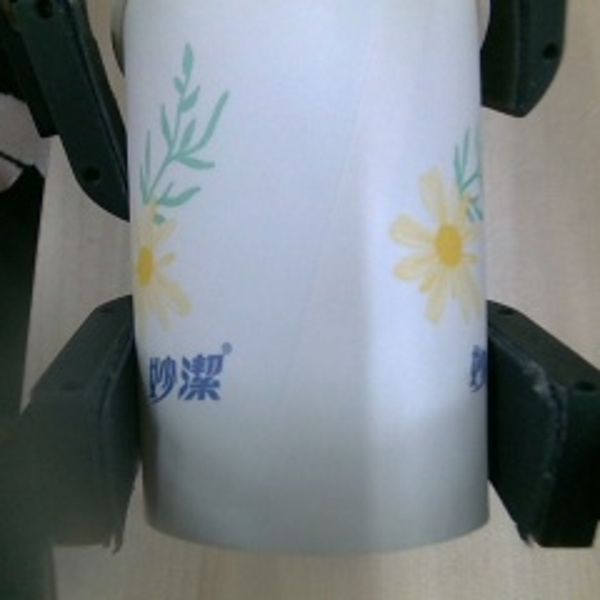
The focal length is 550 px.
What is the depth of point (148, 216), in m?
0.067
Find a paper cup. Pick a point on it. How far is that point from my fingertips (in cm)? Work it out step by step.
Where the fingertips would meet: at (294, 331), depth ≈ 11.2 cm
Paper cup: at (311, 188), depth ≈ 6.0 cm
Ahead = object depth - fingertip depth = 6.0 - 11.2 = -5.2 cm
Right of the fingertips ≈ -0.2 cm
Down from the fingertips ≈ -1.9 cm
Distance = sqrt(ahead^2 + right^2 + down^2) = sqrt((-5.2)^2 + (-0.2)^2 + (-1.9)^2) = 5.5 cm
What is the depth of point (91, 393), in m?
0.060
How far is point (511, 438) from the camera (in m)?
0.070
